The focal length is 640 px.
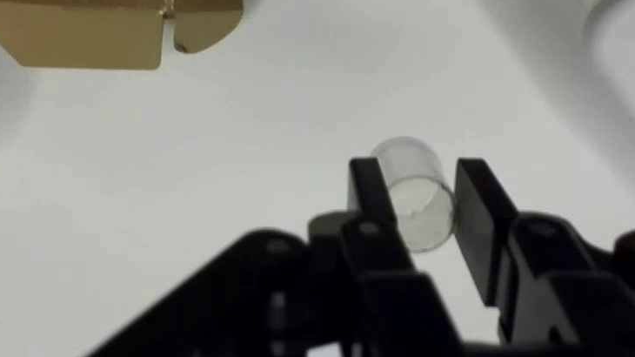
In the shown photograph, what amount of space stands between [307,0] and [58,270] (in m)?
0.269

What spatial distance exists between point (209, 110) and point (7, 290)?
21.6 centimetres

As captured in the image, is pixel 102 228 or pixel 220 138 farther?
pixel 102 228

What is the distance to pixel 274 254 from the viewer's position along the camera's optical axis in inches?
4.63

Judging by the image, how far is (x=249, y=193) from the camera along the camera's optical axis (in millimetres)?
443

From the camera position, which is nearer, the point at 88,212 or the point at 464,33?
the point at 464,33

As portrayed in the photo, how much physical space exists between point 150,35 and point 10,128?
146 millimetres

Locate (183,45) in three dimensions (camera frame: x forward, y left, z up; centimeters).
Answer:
(35.4, 7.6, 7.5)

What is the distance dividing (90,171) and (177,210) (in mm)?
65

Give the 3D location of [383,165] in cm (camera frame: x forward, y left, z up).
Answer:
(17.9, -1.8, 0.4)

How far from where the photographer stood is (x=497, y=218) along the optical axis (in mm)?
138

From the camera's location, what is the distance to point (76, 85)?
406mm

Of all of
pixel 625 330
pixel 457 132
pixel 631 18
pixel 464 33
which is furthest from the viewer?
pixel 457 132

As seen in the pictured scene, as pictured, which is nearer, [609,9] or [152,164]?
[609,9]

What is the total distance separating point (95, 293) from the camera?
48.1 centimetres

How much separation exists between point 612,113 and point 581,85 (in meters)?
0.029

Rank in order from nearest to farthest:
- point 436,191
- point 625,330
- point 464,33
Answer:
point 625,330 < point 436,191 < point 464,33

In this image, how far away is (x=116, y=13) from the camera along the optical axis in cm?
33.3

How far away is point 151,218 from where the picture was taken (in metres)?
0.451

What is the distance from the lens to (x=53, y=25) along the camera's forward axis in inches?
13.45

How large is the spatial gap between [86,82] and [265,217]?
151 millimetres

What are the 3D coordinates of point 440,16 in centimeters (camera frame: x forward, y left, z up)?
(39.1, -7.6, 10.1)

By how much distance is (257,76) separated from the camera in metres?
0.405
